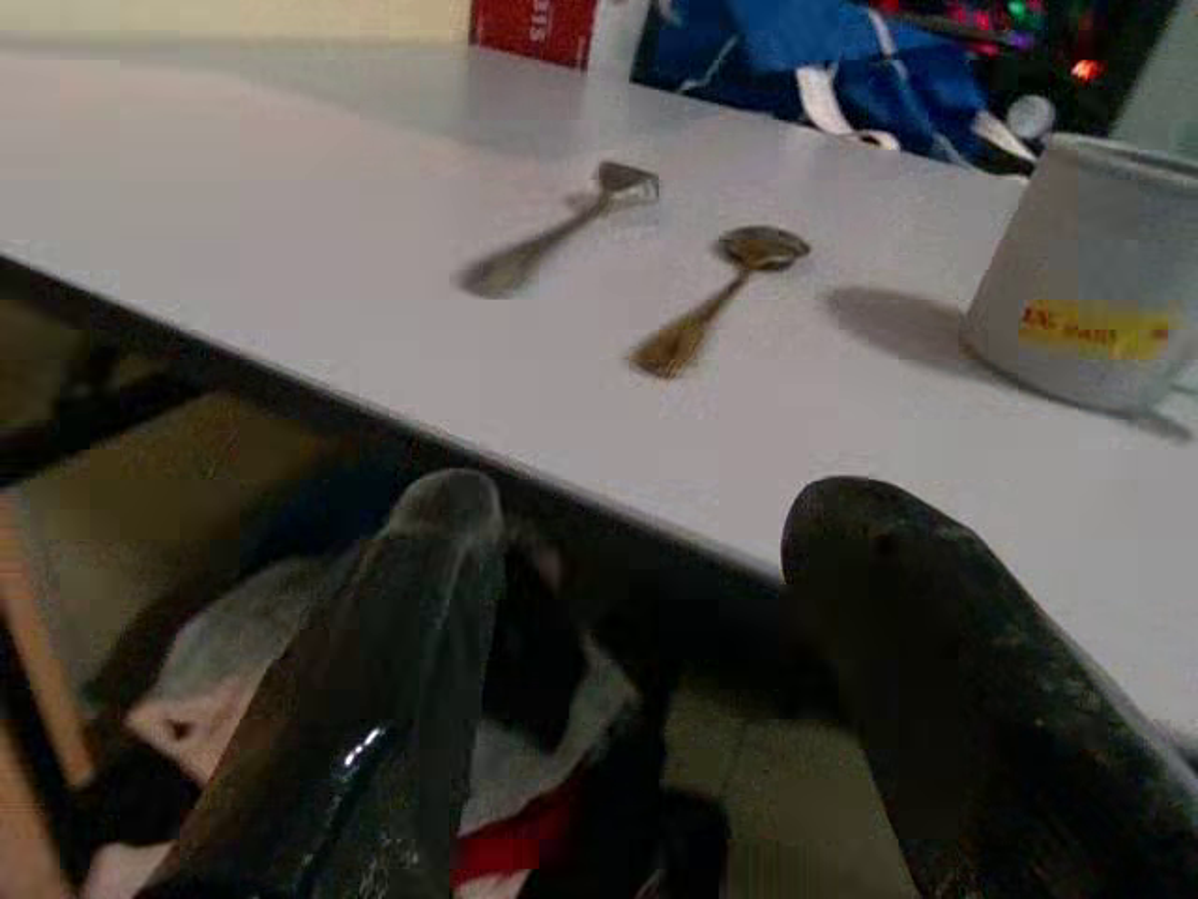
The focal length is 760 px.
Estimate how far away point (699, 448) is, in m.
0.213
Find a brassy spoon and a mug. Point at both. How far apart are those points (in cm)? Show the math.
Brassy spoon: pixel (715, 302), depth: about 29.8 cm
Mug: pixel (1099, 274), depth: about 24.2 cm
Gap in the image plane: about 11.5 cm
Depth gap = 29.8 - 24.2 = 5.6 cm
Distance = sqrt(gap in the image plane^2 + depth gap^2) = sqrt(11.5^2 + 5.6^2) = 12.8 cm
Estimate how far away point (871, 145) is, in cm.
72.8
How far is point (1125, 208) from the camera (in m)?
0.229
